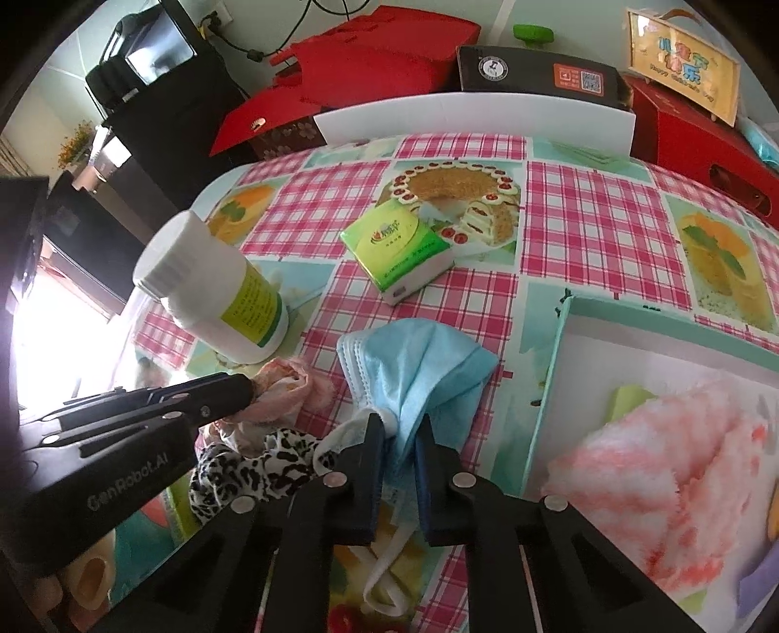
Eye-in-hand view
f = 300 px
1. Given that the blue face mask won't move, must the white bottle go left or right to reach it?
Right
2. With the leopard-print cloth at column 253, row 468 as the destination, does the green tissue pack travel closer to the camera or farther from the camera?
Closer
3. Does the green tissue pack measure narrower than 6 cm?
Yes
4. Which way must the leopard-print cloth at column 253, row 468 move to reach the blue face mask, left or right?
Right
5. To get to the white bottle, must the white board at column 477, row 120 move right or left in the picture?
Left
6. right or left: where does the leopard-print cloth at column 253, row 468 have to go to get to the green tissue pack?
Right
